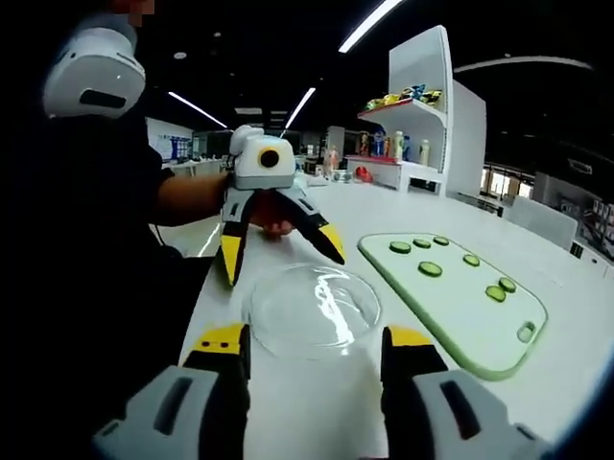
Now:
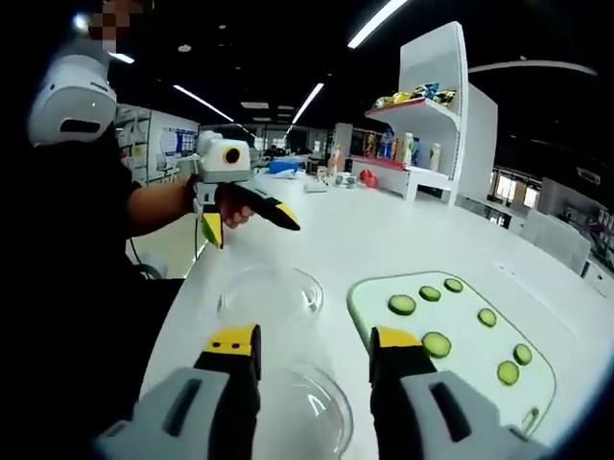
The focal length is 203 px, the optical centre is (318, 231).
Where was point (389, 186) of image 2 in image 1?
[383, 180]
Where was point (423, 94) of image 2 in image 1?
[411, 95]
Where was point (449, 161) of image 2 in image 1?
[438, 155]
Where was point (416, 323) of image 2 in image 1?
[414, 258]
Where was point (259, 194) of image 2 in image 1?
moved
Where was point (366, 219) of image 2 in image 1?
[365, 204]
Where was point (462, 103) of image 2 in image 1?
[448, 102]
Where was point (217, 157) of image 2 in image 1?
moved
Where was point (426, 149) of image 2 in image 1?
[416, 145]
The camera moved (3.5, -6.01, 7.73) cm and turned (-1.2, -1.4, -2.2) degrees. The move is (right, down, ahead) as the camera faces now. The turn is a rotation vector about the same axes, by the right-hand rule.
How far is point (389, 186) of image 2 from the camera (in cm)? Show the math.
Same point in image 1: (383, 180)
Lens distortion: small
With the camera's turn undone = (383, 180) rotated by (1.2, 1.4, 2.2) degrees = (391, 178)
Disparity in y = 178 − 186 = -8 px, too small to triangulate
Estimated depth ≈ 103.8 cm
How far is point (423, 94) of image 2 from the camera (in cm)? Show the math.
Same point in image 1: (411, 95)
Lens distortion: too large to triangulate
Estimated depth ≈ 78.6 cm
